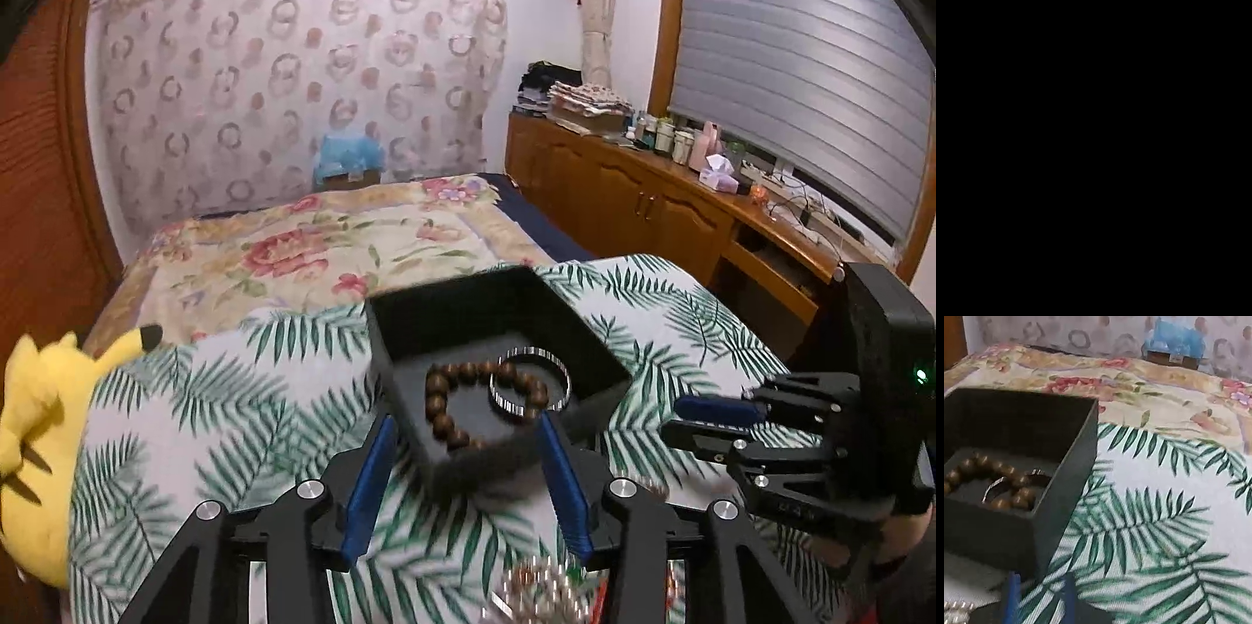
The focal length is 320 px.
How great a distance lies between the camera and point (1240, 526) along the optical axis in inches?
8.53

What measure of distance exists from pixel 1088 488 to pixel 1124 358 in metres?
1.241

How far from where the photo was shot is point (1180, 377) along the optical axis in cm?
124.4

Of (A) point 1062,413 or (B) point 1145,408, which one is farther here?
(B) point 1145,408

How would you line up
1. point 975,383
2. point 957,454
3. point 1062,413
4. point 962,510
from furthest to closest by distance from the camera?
point 975,383
point 957,454
point 1062,413
point 962,510

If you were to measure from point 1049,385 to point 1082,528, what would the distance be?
1.012m

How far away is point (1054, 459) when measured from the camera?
26.4 centimetres

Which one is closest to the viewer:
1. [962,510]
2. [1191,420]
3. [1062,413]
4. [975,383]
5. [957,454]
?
[962,510]

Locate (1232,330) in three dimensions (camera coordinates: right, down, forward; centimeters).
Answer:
(86.6, -87.3, 170.2)

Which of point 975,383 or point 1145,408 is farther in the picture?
point 975,383

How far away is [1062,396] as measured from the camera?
237 millimetres

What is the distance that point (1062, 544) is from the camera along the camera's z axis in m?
0.197

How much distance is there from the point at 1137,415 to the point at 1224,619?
0.853 metres

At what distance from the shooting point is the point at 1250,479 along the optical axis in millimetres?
262

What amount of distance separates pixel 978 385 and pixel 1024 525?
1097 millimetres

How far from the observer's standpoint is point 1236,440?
90.4 cm

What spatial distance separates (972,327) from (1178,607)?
97.38 inches

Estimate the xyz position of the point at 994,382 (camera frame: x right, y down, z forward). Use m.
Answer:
(-0.387, -0.348, 1.143)

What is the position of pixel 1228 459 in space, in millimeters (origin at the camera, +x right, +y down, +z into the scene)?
(125, -13, 282)

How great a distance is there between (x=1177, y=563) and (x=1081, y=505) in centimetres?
8.0

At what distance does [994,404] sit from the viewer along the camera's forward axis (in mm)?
252

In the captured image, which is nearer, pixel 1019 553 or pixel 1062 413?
pixel 1019 553

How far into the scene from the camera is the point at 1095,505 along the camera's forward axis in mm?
228
